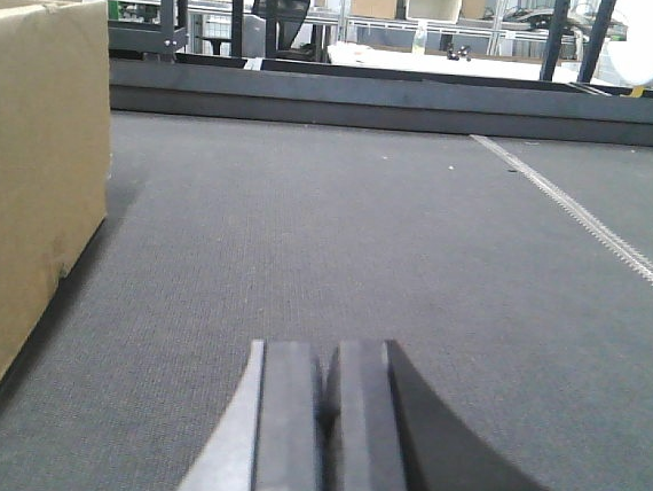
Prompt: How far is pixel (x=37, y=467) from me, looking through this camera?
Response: 276 mm

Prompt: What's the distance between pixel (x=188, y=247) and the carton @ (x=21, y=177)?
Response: 200 mm

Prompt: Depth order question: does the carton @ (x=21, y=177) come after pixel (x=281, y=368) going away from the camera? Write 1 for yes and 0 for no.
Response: 1

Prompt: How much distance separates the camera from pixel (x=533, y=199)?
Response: 700 mm

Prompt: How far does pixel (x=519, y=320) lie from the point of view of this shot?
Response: 437 mm

